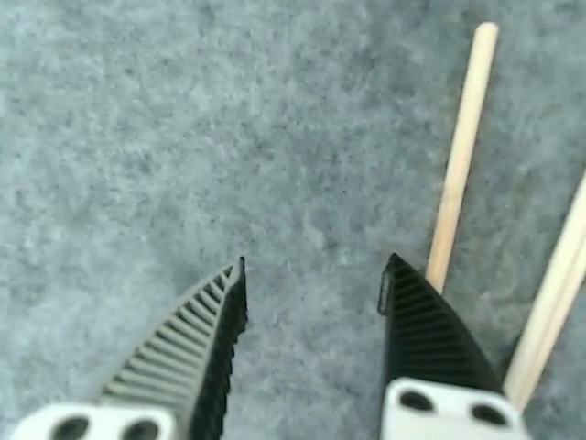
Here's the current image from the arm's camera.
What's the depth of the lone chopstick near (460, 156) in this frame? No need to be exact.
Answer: roughly 135 mm
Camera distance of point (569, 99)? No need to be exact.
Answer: roughly 130 mm
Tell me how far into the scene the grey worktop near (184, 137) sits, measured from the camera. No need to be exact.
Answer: roughly 143 mm
